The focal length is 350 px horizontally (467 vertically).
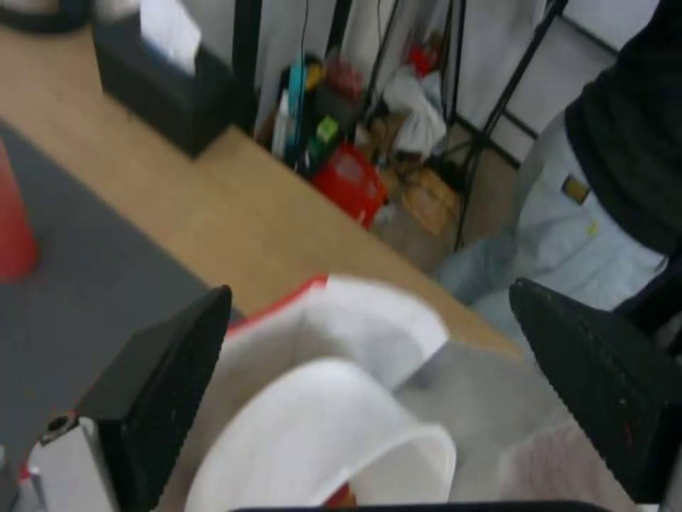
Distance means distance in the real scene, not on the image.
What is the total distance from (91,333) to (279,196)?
0.336 meters

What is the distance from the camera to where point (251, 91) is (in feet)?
2.799

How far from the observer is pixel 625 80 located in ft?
2.247

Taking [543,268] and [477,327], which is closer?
[477,327]

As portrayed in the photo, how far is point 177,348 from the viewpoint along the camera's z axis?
0.086m

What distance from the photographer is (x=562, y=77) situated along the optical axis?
2.309 m

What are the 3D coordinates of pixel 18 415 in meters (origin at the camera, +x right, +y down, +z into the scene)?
(-0.358, 0.129, 0.376)

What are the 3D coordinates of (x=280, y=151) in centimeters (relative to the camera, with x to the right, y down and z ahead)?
(-18.0, -23.1, 99.1)

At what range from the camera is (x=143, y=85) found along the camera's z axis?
582mm

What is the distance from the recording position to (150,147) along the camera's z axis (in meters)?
0.606

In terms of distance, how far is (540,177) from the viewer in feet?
2.716

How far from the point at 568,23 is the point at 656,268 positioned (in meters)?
1.908

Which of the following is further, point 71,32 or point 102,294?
point 71,32

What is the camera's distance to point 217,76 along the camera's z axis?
611 millimetres

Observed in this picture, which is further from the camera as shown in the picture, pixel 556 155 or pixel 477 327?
pixel 556 155

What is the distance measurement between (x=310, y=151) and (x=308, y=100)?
0.505ft

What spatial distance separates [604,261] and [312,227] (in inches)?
25.11

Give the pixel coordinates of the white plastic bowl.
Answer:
(320, 441)
